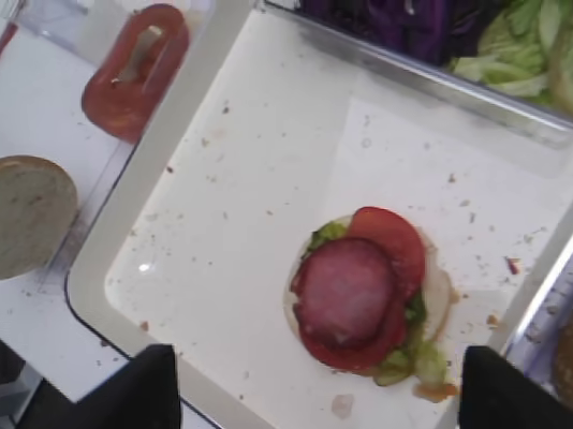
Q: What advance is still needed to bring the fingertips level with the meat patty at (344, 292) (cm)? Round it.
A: 14 centimeters
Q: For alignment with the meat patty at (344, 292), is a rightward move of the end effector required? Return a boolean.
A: true
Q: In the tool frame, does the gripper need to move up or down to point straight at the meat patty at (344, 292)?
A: down
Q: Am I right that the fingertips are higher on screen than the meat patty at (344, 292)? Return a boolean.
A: false
